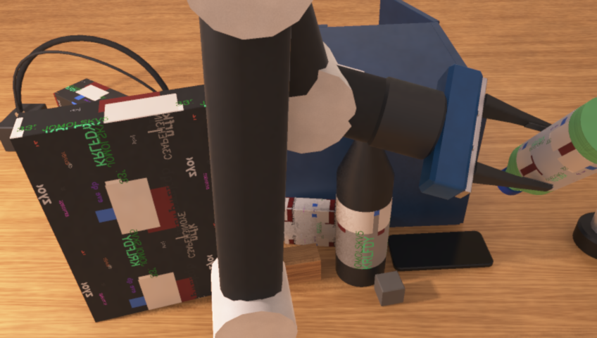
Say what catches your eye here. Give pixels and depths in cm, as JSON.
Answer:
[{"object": "phone", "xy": [438, 251], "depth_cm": 78.0}, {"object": "box", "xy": [127, 196], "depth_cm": 59.5}, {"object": "bottle", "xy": [362, 213], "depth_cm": 65.0}]

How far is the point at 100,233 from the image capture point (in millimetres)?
616

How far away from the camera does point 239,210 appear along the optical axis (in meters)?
0.392

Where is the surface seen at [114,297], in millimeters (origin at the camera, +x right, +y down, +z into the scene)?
(-255, 178, 686)

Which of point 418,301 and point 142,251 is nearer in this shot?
point 142,251

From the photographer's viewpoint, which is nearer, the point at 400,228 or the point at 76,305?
the point at 76,305

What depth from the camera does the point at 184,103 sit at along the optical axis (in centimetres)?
55.9

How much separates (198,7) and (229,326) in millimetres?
292

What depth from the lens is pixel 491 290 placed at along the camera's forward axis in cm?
72.6

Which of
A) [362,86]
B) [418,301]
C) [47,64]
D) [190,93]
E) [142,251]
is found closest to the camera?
[362,86]

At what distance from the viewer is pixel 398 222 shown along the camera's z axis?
2.722 feet

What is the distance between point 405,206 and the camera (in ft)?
2.655

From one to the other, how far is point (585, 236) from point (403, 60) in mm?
393

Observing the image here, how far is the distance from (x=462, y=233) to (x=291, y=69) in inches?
21.48

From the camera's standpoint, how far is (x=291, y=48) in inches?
13.84

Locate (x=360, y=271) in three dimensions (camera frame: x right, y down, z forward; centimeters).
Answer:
(8.9, 14.8, 71.8)

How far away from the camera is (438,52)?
0.835 meters

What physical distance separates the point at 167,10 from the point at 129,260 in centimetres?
128.3
